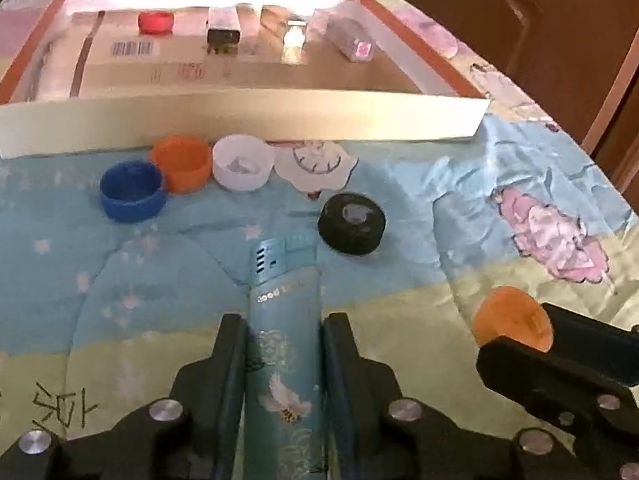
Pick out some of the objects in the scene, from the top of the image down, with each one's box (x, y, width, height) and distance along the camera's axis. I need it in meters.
1. red bottle cap: [138, 11, 36, 24]; 0.310 m
2. white bottle cap: [212, 135, 62, 57]; 0.213 m
3. orange bottle cap: [150, 136, 62, 58]; 0.203 m
4. blue bottle cap: [99, 160, 68, 63]; 0.191 m
5. black bottle cap: [317, 193, 69, 63]; 0.187 m
6. orange bottle cap: [471, 286, 83, 66]; 0.137 m

